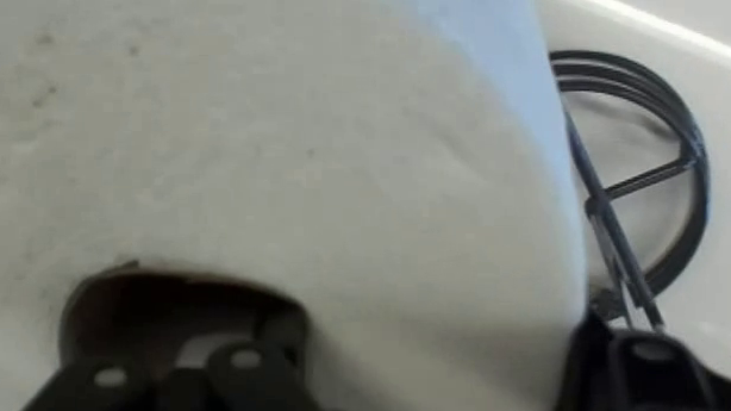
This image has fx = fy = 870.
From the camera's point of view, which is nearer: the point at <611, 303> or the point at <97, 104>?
point at <97, 104>
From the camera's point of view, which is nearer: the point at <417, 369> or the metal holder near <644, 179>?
point at <417, 369>
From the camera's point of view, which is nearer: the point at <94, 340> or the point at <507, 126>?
point at <507, 126>
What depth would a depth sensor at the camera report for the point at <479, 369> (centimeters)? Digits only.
14.2
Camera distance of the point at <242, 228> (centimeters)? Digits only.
13.4
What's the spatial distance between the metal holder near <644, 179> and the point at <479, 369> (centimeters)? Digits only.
37.7
